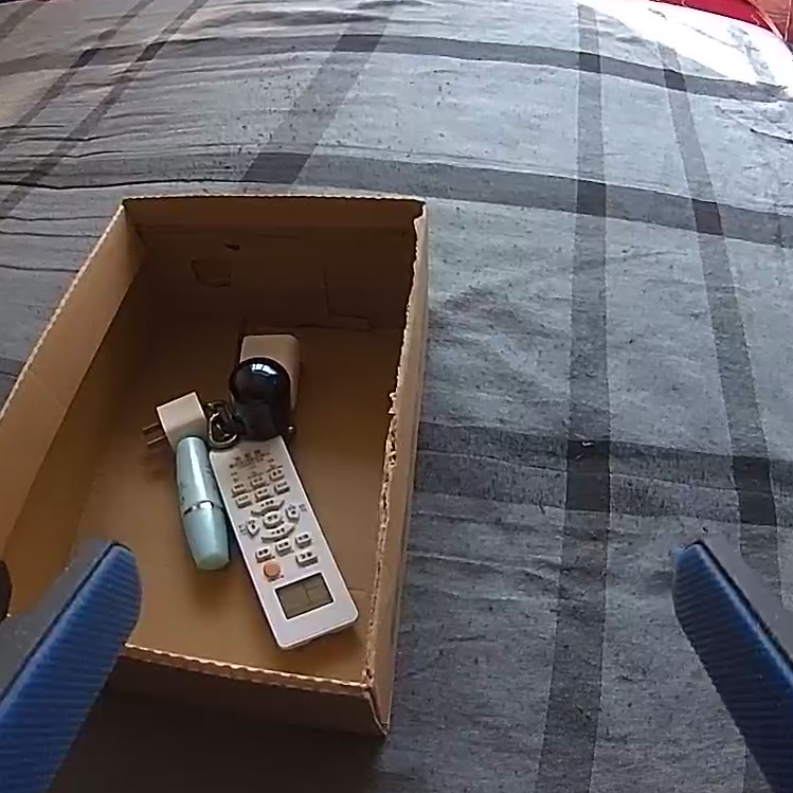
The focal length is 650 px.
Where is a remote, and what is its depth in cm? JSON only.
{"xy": [285, 550], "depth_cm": 34.9}
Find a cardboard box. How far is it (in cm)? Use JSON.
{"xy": [185, 273], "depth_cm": 46.4}
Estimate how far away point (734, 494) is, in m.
0.384
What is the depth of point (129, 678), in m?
0.265
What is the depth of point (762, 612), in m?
0.086
